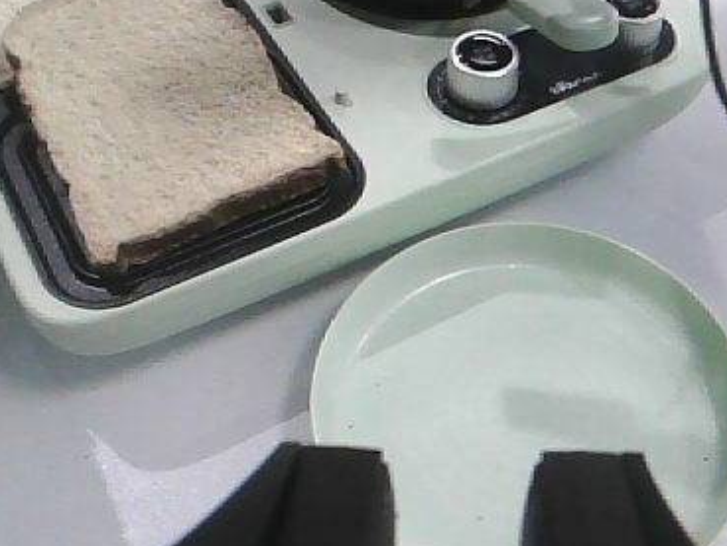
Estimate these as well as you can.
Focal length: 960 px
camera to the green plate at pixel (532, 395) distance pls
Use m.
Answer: 0.413 metres
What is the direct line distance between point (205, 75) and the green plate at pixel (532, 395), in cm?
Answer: 19.7 centimetres
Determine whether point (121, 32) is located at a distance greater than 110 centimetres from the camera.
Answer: No
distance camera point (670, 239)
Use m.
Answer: 0.471 metres
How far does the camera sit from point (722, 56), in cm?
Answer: 55.0 centimetres
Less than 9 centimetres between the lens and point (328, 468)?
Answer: No
